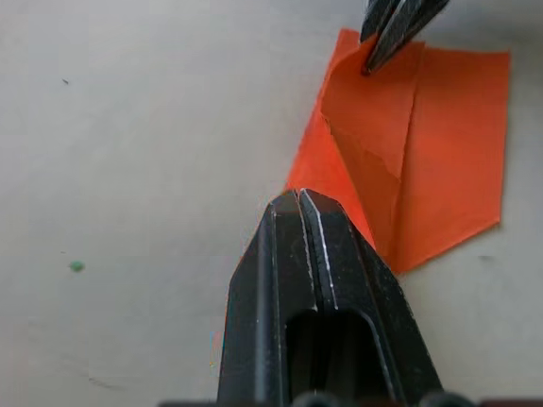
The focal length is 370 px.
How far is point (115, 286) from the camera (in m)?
0.120
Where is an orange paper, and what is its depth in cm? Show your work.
Position in the image: (403, 143)
Edges: (302, 139), (502, 170)
Apparent size = sqrt((502 - 302)^2 + (170 - 139)^2) = 202 px
Actual size ≈ 7.6 cm
Depth = focal length * actual size / apparent size = 370 * 7.6 / 202 = 13.9 cm
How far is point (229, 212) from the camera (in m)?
0.132
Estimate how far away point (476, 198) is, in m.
0.131
